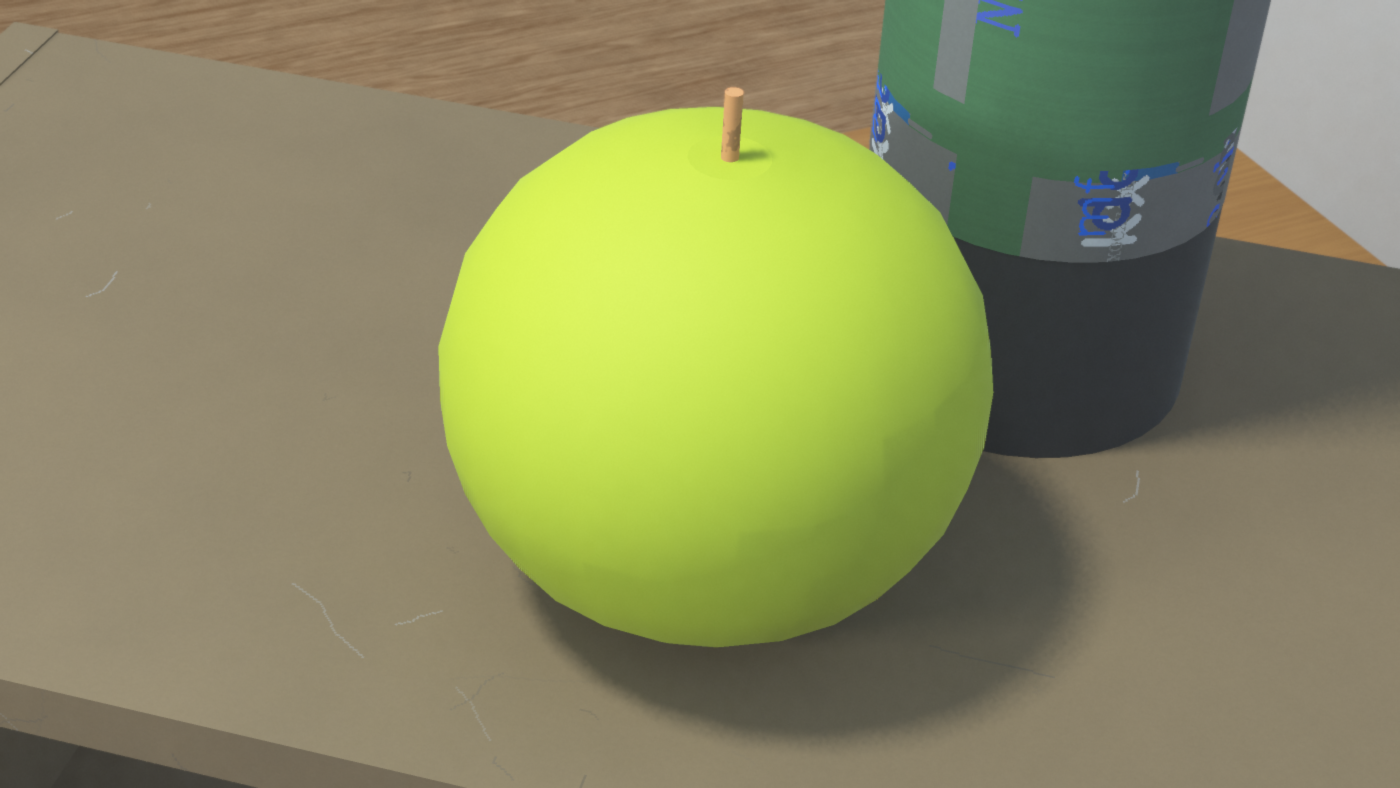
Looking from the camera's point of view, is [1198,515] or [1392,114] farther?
[1392,114]

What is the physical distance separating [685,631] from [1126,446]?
0.105 metres

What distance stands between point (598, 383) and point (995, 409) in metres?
0.101

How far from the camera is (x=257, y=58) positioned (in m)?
2.696

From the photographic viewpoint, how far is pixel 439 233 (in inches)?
16.12

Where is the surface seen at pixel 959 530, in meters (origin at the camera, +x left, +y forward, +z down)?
(-0.042, 0.348, 0.022)

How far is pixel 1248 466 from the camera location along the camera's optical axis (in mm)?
365

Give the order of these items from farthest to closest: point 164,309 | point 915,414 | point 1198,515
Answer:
point 164,309 > point 1198,515 > point 915,414

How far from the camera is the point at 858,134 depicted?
3.888 feet

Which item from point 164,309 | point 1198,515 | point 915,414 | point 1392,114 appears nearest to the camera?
point 915,414

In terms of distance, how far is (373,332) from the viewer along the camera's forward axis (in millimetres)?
383

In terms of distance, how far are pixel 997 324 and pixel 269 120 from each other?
0.170 m

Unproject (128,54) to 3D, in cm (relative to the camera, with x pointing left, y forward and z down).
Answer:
(12.2, 45.8, -7.2)

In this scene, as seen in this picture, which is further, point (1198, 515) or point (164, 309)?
point (164, 309)

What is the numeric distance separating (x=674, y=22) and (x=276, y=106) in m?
2.420

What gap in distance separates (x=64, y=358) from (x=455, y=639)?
9.9cm

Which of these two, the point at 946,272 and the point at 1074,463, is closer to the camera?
the point at 946,272

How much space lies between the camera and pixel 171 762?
31.3 centimetres

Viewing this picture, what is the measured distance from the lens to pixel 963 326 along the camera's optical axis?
0.296 meters

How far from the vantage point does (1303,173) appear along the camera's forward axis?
1.148m

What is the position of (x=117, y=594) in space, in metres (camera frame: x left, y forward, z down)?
(0.089, 0.327, 0.030)

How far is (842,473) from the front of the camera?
282mm
